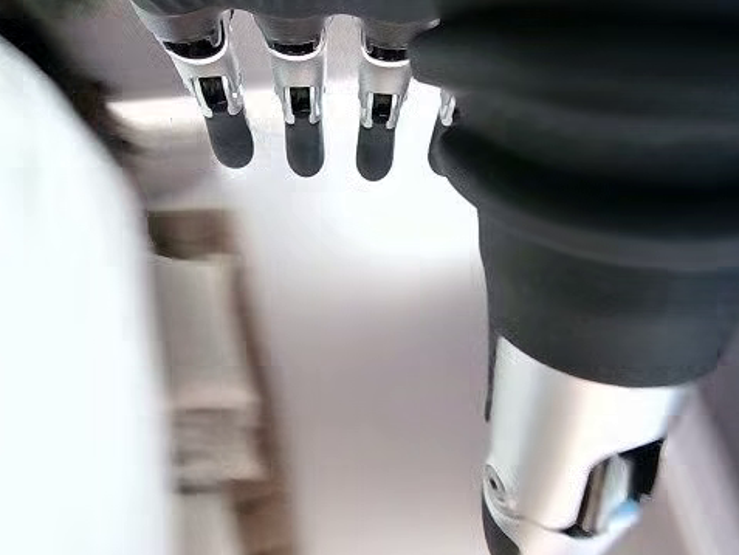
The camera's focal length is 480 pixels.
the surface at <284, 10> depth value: 8.6 cm
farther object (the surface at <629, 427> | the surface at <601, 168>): the surface at <629, 427>
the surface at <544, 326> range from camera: 6.8 cm
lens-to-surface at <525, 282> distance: 6.6 cm
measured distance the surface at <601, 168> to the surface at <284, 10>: 6.5 cm
